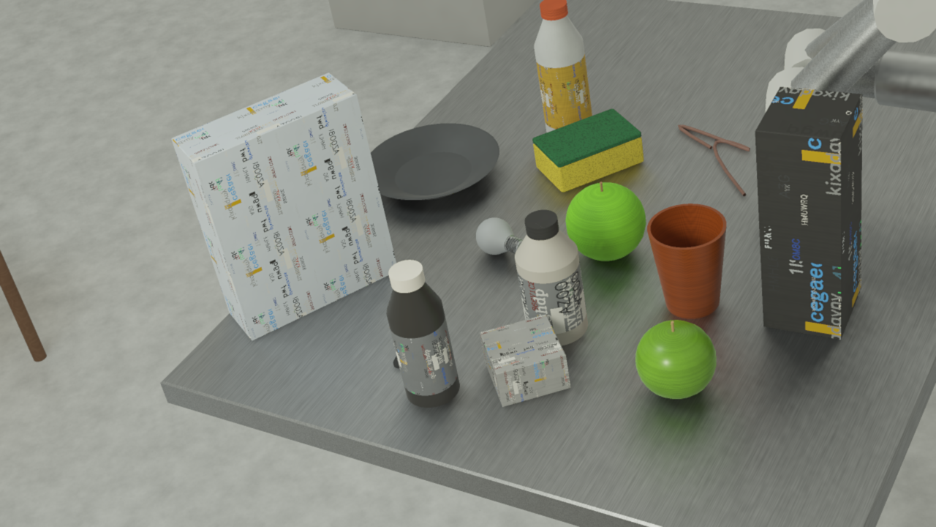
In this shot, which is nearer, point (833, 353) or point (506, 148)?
point (833, 353)

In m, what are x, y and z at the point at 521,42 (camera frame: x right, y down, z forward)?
(0.069, -0.288, 1.811)

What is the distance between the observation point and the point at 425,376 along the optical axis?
1245 mm

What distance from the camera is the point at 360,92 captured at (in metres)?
3.610

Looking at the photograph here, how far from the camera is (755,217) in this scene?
142.2cm

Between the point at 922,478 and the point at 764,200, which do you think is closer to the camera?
the point at 764,200

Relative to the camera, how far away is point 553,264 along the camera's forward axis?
1.257 meters

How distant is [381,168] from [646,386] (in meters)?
0.502

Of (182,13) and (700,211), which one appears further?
(182,13)

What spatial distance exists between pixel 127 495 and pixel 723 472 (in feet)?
5.342

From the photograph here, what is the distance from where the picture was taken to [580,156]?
1.496 metres

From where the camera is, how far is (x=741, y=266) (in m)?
1.362

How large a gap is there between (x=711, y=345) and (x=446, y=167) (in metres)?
0.484

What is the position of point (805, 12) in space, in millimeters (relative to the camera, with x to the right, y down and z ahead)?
(868, -646, 3576)

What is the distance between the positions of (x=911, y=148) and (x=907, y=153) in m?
0.011

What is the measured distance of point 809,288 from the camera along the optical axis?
1233mm

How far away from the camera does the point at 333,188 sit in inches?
53.41
